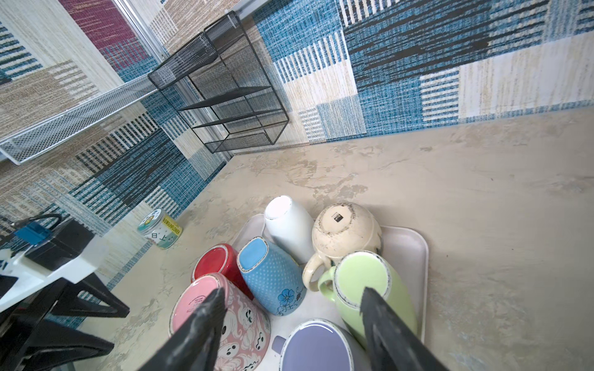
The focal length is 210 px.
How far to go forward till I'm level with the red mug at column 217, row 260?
200 mm
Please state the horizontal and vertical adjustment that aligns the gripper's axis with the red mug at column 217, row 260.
left by 132 mm, then down by 180 mm
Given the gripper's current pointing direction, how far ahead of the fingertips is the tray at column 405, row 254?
174 mm
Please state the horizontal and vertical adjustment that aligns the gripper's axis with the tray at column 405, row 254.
right by 166 mm, then down by 140 mm
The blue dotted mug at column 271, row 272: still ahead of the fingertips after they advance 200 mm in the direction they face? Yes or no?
no
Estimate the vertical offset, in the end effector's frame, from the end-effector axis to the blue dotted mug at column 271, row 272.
down by 146 mm
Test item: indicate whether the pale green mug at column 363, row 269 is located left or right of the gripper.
right
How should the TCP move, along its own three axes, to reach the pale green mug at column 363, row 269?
right by 72 mm, then down by 83 mm, then forward by 95 mm
